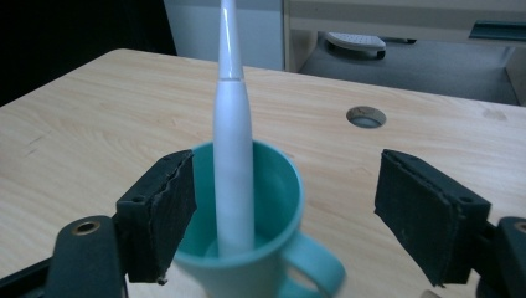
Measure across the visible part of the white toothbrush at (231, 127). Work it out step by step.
Physical size ≈ 2.2 cm
Endpoints: (214, 128), (251, 127)
Size in the image = sqrt((251 - 214)^2 + (128 - 127)^2) = 37 px
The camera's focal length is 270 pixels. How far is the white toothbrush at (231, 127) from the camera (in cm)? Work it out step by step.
Distance = focal length * physical size / size in the image = 270 * 2.2 / 37 = 16.1 cm
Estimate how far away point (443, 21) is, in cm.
109.8
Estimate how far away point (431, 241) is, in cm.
7.2
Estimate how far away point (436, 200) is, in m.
0.069
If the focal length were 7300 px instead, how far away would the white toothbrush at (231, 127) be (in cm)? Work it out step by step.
Distance = focal length * physical size / size in the image = 7300 * 2.2 / 37 = 434.1 cm
